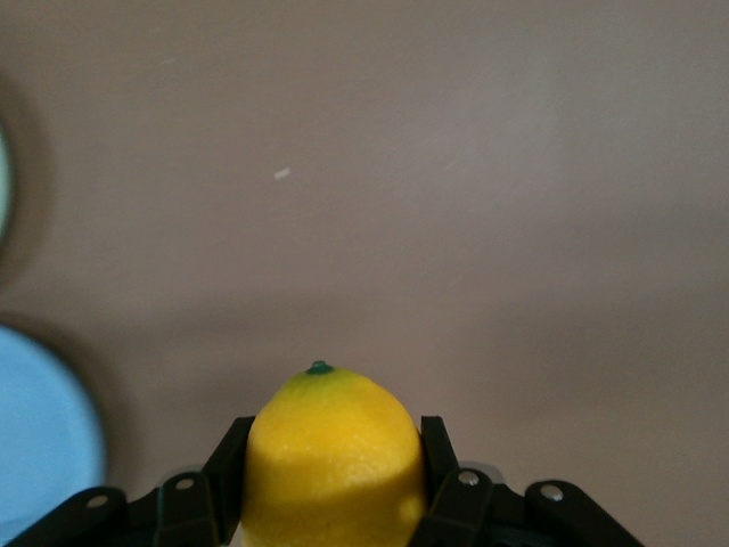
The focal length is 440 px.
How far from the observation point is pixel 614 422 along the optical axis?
33.5cm

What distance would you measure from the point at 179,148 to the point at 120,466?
0.791 feet

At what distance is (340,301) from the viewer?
0.321 m

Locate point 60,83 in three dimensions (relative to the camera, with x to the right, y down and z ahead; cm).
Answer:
(-21.0, -13.2, 30.0)

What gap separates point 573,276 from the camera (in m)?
0.322

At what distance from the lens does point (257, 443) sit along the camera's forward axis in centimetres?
13.3

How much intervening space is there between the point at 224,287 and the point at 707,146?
36.1 cm

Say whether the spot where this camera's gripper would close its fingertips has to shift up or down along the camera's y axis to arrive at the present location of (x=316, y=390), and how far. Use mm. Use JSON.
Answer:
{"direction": "up", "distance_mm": 23}

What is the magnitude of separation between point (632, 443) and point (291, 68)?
37.6 cm

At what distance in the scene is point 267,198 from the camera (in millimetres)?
312

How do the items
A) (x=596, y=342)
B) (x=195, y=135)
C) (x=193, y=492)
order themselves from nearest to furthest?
(x=193, y=492) < (x=195, y=135) < (x=596, y=342)

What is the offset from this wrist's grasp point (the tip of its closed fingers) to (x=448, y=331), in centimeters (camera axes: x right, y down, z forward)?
(7.0, -1.9, 16.1)

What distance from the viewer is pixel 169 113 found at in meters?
0.304

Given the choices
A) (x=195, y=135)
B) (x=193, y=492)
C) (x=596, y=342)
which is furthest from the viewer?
(x=596, y=342)

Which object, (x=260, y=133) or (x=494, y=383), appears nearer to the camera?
(x=260, y=133)

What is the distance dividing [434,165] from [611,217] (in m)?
0.134

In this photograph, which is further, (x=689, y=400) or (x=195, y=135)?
(x=689, y=400)

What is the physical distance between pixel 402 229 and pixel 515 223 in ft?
0.267

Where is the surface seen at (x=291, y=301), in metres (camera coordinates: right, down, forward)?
(-0.055, 0.019, 0.320)

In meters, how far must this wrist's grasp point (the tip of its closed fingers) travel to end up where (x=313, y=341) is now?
0.163

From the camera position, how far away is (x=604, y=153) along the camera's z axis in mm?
312

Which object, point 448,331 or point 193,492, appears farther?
point 448,331

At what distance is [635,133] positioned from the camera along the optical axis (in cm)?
31.1

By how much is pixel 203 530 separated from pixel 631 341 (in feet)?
1.093

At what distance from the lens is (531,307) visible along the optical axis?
324 millimetres

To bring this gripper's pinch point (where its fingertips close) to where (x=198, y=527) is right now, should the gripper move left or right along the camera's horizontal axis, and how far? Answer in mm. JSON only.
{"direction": "left", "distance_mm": 23}

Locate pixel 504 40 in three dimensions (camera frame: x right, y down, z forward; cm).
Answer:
(9.5, -16.3, 30.3)
